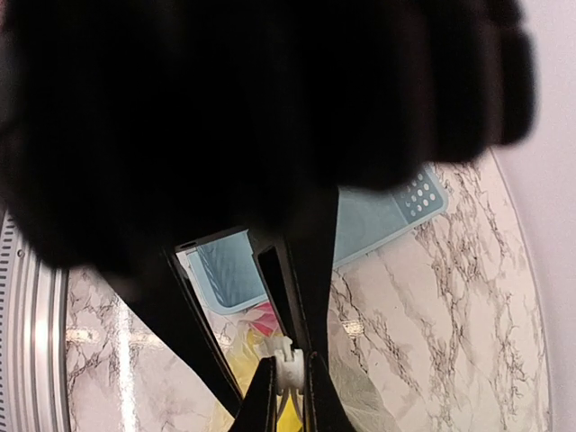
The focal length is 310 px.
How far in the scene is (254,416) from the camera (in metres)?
0.063

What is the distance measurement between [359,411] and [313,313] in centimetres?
30.1

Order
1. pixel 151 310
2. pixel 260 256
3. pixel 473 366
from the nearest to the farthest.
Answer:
1. pixel 151 310
2. pixel 260 256
3. pixel 473 366

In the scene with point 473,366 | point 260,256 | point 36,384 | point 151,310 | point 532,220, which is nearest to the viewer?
point 151,310

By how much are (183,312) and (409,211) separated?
383mm

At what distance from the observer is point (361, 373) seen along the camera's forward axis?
1.062 feet

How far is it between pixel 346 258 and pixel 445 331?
17.3 centimetres

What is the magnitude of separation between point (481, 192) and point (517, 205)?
3.96 inches

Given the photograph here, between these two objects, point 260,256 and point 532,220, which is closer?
point 260,256

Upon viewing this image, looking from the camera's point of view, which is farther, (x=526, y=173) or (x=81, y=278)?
(x=526, y=173)

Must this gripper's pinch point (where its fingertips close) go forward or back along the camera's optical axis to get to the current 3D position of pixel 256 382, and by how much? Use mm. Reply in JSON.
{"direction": "back", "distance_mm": 17}

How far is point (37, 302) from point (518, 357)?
0.690m

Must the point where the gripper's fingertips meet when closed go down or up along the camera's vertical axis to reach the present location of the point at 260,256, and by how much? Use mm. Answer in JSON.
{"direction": "up", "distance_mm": 34}

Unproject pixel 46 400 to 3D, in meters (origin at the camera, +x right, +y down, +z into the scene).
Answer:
(-0.284, 0.226, 0.253)

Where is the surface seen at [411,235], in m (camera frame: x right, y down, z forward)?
(0.183, 0.030, 0.407)

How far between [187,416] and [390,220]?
353 millimetres

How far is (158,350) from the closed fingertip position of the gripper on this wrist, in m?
0.273

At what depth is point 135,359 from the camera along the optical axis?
297 mm

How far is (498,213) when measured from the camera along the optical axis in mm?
447

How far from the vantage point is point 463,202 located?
44.3cm

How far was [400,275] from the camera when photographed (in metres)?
0.380

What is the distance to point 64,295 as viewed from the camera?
310 millimetres

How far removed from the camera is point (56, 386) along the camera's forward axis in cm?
26.3

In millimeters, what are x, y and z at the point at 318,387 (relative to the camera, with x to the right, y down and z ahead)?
(10, 46, 73)

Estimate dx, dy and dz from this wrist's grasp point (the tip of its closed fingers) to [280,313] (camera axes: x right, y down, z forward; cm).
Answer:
(-0.1, -1.1, 2.7)

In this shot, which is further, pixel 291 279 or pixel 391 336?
pixel 391 336

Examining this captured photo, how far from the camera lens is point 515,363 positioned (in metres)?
0.342
